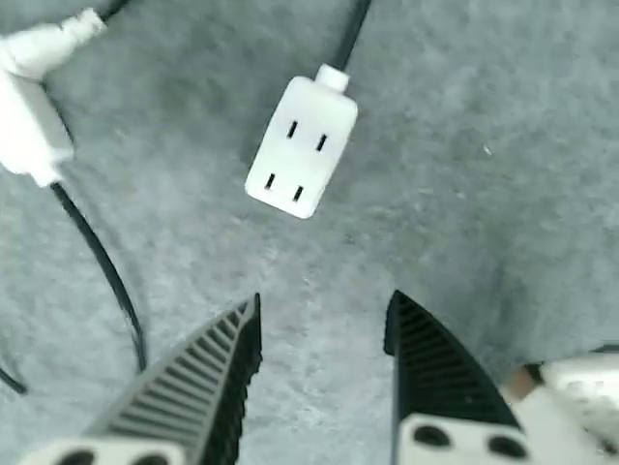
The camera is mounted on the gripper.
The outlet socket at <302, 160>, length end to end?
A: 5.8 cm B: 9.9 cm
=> A: 5.8 cm
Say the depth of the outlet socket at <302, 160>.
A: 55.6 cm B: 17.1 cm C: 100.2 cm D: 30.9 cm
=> B: 17.1 cm
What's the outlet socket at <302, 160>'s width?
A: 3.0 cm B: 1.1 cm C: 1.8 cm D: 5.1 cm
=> A: 3.0 cm
